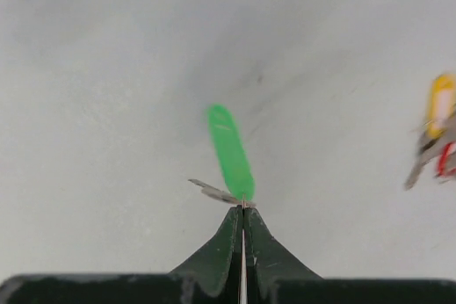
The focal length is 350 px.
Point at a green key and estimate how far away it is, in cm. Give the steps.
Location: (230, 159)
Edge pixels: (215, 104), (245, 199)
Apparent size = sqrt((245 - 215)^2 + (199 - 104)^2) = 100 px
Real size ≈ 7.5 cm
Distance from the camera = focal length * real size / apparent size = 350 * 7.5 / 100 = 26.2 cm
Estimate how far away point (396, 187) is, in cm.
28.9
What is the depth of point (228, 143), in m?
0.247
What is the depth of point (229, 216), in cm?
12.9
